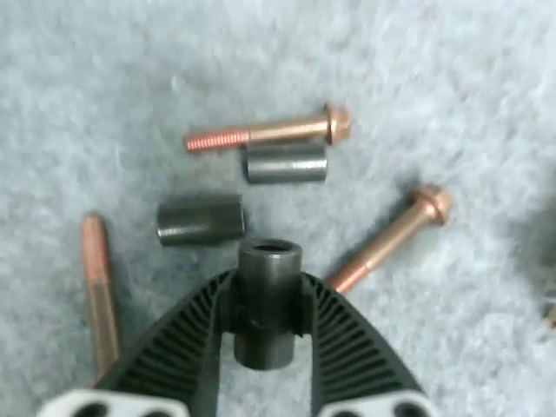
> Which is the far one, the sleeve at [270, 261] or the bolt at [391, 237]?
The bolt
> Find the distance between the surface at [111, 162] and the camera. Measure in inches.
Approx. 6.8 inches
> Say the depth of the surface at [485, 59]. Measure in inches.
Approx. 8.0 inches
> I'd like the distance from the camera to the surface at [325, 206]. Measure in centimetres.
Approx. 17.1 centimetres
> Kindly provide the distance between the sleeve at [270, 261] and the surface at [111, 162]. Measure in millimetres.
Approx. 101 millimetres
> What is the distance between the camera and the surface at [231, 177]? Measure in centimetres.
Approx. 17.3 centimetres
